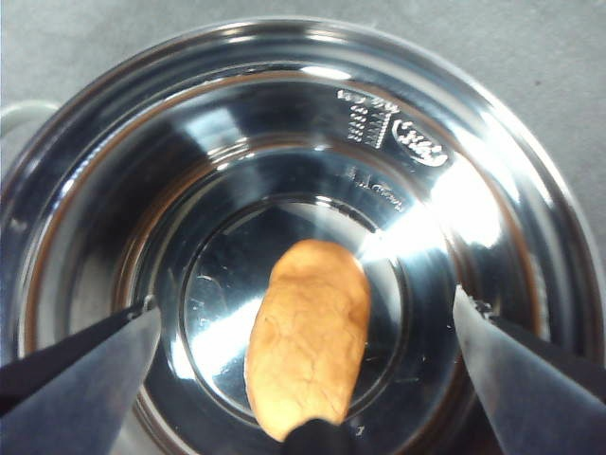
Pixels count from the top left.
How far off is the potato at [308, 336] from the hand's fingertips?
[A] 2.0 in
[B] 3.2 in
A
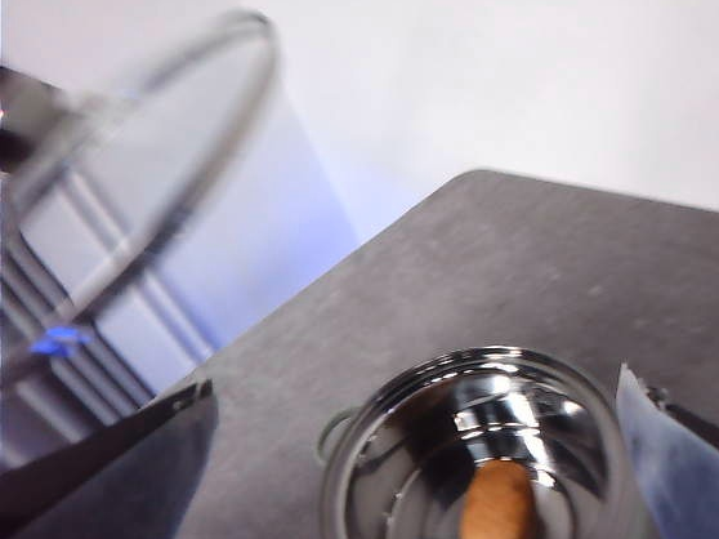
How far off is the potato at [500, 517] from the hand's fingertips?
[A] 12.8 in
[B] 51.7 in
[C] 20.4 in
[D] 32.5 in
A
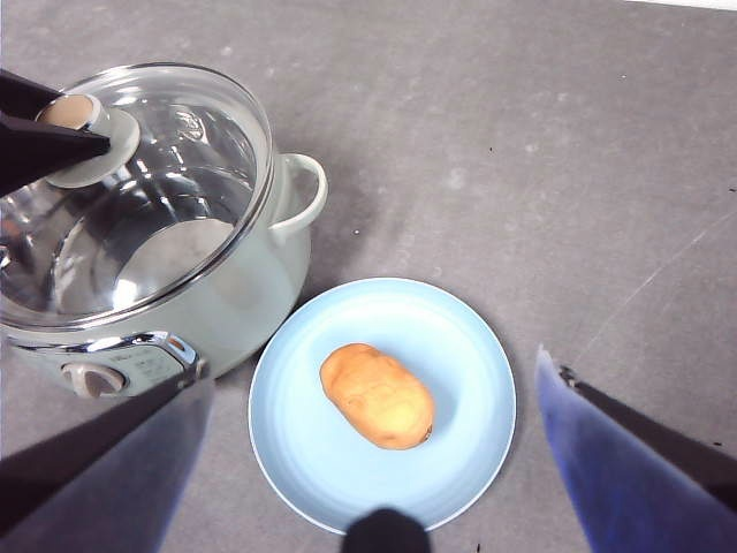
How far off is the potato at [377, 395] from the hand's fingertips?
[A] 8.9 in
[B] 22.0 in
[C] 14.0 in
A
